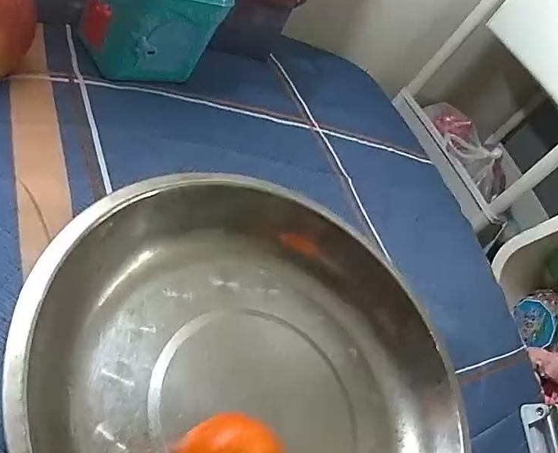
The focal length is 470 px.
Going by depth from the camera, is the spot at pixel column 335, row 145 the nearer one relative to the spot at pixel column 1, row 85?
no
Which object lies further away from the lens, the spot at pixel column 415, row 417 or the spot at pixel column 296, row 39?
spot at pixel column 296, row 39
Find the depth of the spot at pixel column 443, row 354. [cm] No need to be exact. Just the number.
25
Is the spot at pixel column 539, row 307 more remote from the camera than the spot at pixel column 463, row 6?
no
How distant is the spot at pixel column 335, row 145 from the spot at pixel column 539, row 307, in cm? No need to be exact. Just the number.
26
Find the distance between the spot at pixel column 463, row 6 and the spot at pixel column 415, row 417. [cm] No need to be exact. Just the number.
54
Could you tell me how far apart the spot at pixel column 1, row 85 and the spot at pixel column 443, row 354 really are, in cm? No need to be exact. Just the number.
30
